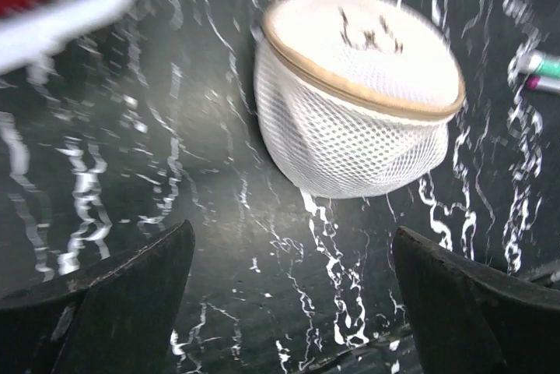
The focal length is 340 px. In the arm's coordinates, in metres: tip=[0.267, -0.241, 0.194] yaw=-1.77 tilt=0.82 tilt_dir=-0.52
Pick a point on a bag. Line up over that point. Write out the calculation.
Bag: at (346, 132)
Spot straight below the gripper: (236, 191)
Error right in the image: about 0.058 m
Error up in the image: about 0.048 m
Image right, in the arm's axes = (cos(yaw), sin(yaw)) = (cos(-1.77), sin(-1.77)) = (-0.198, -0.980)
Image up, in the arm's axes = (-sin(yaw), cos(yaw)) = (0.980, -0.198)
Move = error right * image right + error up * image up = 0.058 * (-0.198, -0.980) + 0.048 * (0.980, -0.198) = (0.036, -0.066) m
Goal = tip + move = (0.267, -0.241) + (0.036, -0.066) = (0.303, -0.307) m
Length of the move = sqrt(0.036^2 + (-0.066)^2) = 0.075 m
Lined up already (within 0.02 m)? 0.075 >= 0.02, so no
